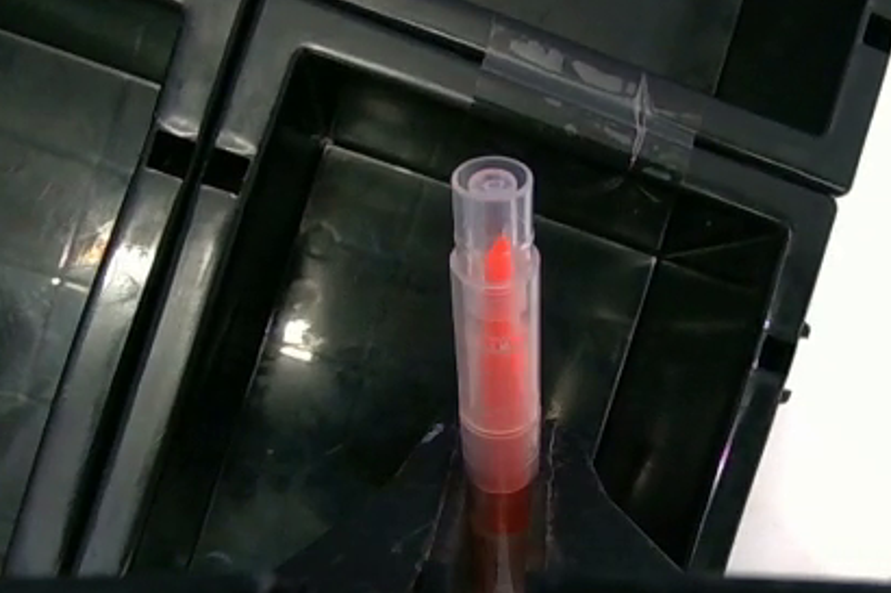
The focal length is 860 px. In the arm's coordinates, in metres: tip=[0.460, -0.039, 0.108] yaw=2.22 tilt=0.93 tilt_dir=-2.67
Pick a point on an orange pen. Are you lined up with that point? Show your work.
Orange pen: at (494, 266)
Where the gripper would land if lowered vertically: (451, 413)
Error right in the image ≈ -0.011 m, after correcting for the viewing angle (in raw pixels, the point is right of the landing spot)
Error up in the image ≈ 0.025 m
Image right, in the arm's axes = (cos(yaw), sin(yaw)) = (cos(2.22), sin(2.22)) = (-0.605, 0.797)
Image up, in the arm's axes = (-sin(yaw), cos(yaw)) = (-0.797, -0.605)
Move = error right × image right + error up × image up = -0.011 × (-0.605, 0.797) + 0.025 × (-0.797, -0.605) = (-0.013, -0.024) m
New position = tip + move = (0.460, -0.039) + (-0.013, -0.024) = (0.447, -0.063) m
Length of the move = √((-0.013)² + (-0.024)²) = 0.027 m
Lined up (within 0.02 m)? 0.027 ≥ 0.02, so no
